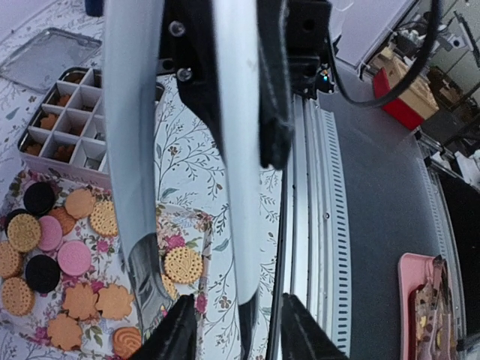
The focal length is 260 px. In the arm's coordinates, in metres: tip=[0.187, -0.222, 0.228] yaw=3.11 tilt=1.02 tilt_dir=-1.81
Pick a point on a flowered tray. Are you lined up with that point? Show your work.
Flowered tray: at (182, 226)
Spot straight below the gripper: (179, 310)
Gap right in the image ≈ -0.002 m
Gap up in the image ≈ 0.110 m
Image right, in the arm's axes = (cos(yaw), sin(yaw)) = (cos(3.11), sin(3.11)) = (-1.000, 0.032)
Image up, in the arm's axes = (-sin(yaw), cos(yaw)) = (-0.032, -1.000)
Move = gap right · image right + gap up · image up = -0.002 · (-1.000, 0.032) + 0.110 · (-0.032, -1.000) = (-0.002, -0.110) m
Target = tip + move = (0.187, -0.222) + (-0.002, -0.110) = (0.185, -0.332) m
Distance to move = √((-0.002)² + (-0.110)²) = 0.110 m
Lined up (within 0.02 m)? 0.110 ≥ 0.02, so no
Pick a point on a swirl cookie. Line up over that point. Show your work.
Swirl cookie: at (102, 219)
Spot straight below the gripper: (179, 310)
Gap right in the image ≈ -0.107 m
Gap up in the image ≈ 0.099 m
Image right, in the arm's axes = (cos(yaw), sin(yaw)) = (cos(3.11), sin(3.11)) = (-1.000, 0.032)
Image up, in the arm's axes = (-sin(yaw), cos(yaw)) = (-0.032, -1.000)
Move = gap right · image right + gap up · image up = -0.107 · (-1.000, 0.032) + 0.099 · (-0.032, -1.000) = (0.104, -0.102) m
Target = tip + move = (0.187, -0.222) + (0.104, -0.102) = (0.291, -0.324) m
Distance to move = √(0.104² + (-0.102)²) = 0.146 m
Lined up to begin with (within 0.02 m)? 0.146 ≥ 0.02, so no
